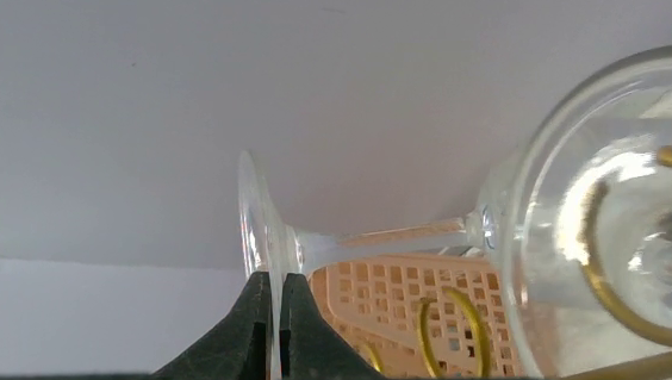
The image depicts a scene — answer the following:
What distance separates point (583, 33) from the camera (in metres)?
0.494

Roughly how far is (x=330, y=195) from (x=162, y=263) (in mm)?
396

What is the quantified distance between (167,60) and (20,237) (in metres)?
0.519

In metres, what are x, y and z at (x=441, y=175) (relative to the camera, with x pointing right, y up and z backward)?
(0.141, 0.019, -0.712)

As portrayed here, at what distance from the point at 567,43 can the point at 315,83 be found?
24.0 cm

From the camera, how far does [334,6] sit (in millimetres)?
441

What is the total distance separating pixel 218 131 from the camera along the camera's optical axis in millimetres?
582

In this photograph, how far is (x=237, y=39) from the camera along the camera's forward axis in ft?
1.517

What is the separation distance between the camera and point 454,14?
1.515 ft

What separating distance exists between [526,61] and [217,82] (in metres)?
0.302

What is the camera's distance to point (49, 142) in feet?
1.877

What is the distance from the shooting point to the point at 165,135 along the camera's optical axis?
580 millimetres

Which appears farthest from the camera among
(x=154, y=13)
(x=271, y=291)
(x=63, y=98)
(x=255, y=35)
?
(x=63, y=98)

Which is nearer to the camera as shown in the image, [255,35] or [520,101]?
[255,35]

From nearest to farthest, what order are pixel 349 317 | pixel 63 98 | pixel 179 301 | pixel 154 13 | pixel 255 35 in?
pixel 154 13 → pixel 255 35 → pixel 63 98 → pixel 349 317 → pixel 179 301

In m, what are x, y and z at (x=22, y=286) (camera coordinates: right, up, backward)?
(-0.560, -0.171, -0.873)

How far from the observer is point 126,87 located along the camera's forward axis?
1.645ft

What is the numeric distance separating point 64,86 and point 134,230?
1.153 feet

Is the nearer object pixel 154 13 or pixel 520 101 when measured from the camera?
pixel 154 13

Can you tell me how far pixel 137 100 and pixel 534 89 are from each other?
413mm

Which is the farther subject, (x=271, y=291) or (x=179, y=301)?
(x=179, y=301)

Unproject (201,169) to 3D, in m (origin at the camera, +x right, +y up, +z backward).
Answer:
(-0.171, 0.025, -0.650)

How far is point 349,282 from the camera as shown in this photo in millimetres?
590
